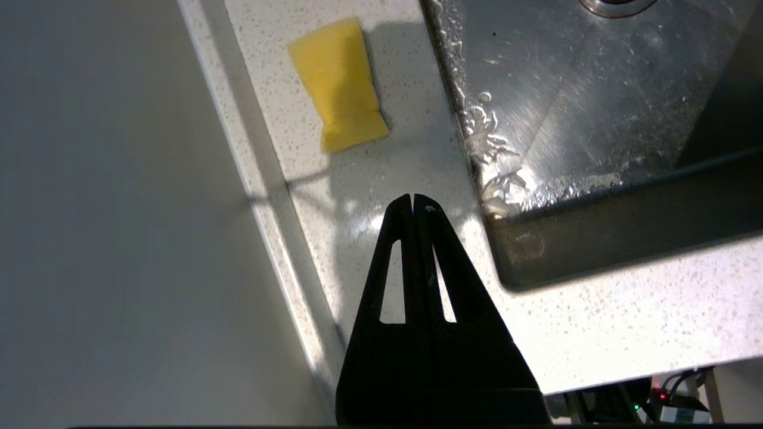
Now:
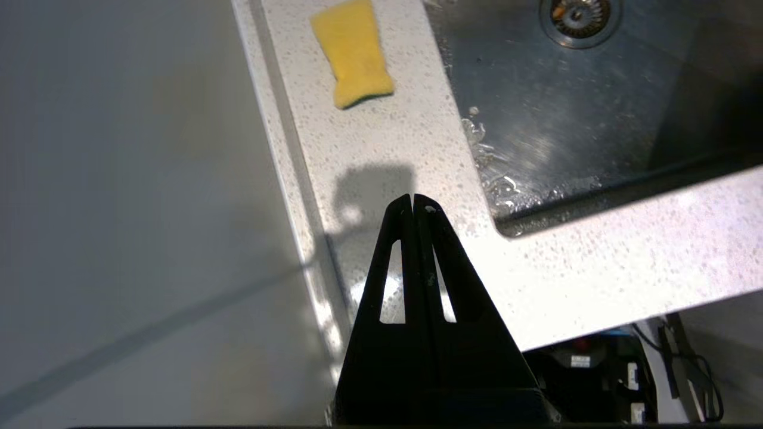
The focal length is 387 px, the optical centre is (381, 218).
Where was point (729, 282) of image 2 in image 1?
[743, 346]
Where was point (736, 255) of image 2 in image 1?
[757, 319]
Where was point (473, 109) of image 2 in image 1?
[485, 96]
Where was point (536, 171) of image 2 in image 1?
[551, 166]
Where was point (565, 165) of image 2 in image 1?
[584, 160]
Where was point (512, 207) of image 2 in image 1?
[523, 205]
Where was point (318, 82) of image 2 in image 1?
[303, 118]
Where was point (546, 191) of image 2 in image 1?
[561, 189]
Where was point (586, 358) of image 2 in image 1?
hidden
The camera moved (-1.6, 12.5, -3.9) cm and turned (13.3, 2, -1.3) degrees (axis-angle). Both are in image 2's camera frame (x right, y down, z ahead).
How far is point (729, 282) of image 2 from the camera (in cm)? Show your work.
Same point in image 1: (743, 346)
Lens distortion: small
Corrected for the turn = (743, 346) rotated by (-13.3, -2, 1.3) degrees = (753, 459)
Shift in y = 459 - 282 = 177 px
Pixels from centre = 459 - 218 = 241 px
Depth = (focal length * move down - pixels from centre * move ahead) / shift = (387 * 12.5 - 241 * (-3.9)) / 177 = (4837.5 - (-939.9)) / 177 = 5777.4 / 177 = 32.6 cm
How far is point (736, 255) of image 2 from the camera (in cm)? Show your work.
Same point in image 1: (757, 319)
Lens distortion: small
Corrected for the turn = (757, 319) rotated by (-13.3, -2, 1.3) degrees = (762, 427)
Shift in y = 427 - 255 = 172 px
Pixels from centre = 427 - 218 = 209 px
Depth = (focal length * move down - pixels from centre * move ahead) / shift = (387 * 12.5 - 209 * (-3.9)) / 172 = (4837.5 - (-815.1)) / 172 = 5652.6 / 172 = 32.9 cm
